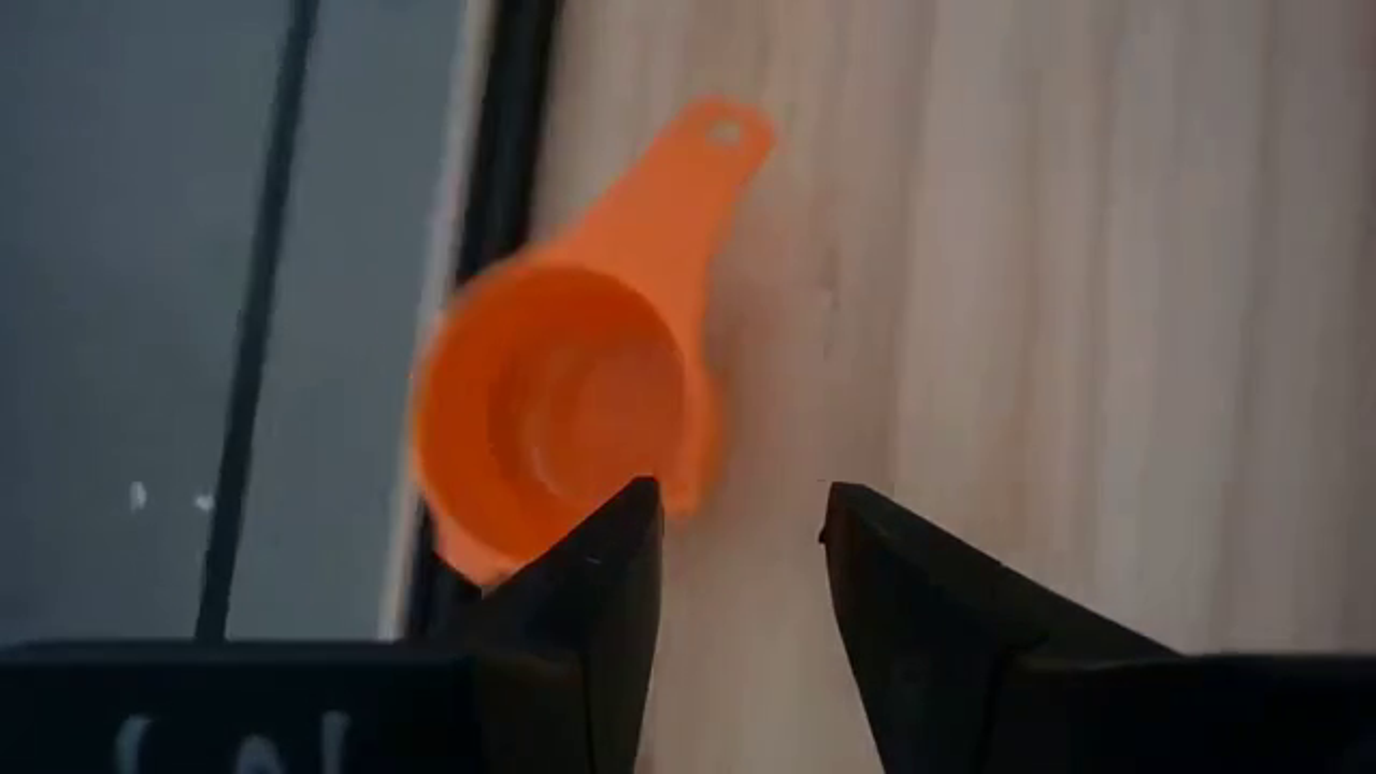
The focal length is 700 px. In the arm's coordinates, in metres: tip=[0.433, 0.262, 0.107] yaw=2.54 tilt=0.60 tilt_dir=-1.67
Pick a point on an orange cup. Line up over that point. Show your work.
Orange cup: at (566, 390)
Going straight down, the gripper lands at: (841, 515)
Error right in the picture ≈ -0.080 m
Error up in the picture ≈ 0.039 m
Picture right, in the arm's axes = (cos(yaw), sin(yaw)) = (cos(2.54), sin(2.54)) = (-0.824, 0.566)
Picture up, in the arm's axes = (-sin(yaw), cos(yaw)) = (-0.566, -0.824)
Move = error right × picture right + error up × picture up = -0.080 × (-0.824, 0.566) + 0.039 × (-0.566, -0.824) = (0.044, -0.077) m
New position = tip + move = (0.433, 0.262) + (0.044, -0.077) = (0.477, 0.185) m
Length of the move = √(0.044² + (-0.077)²) = 0.089 m
Lined up before the move (within 0.02 m)? 0.089 ≥ 0.02, so no
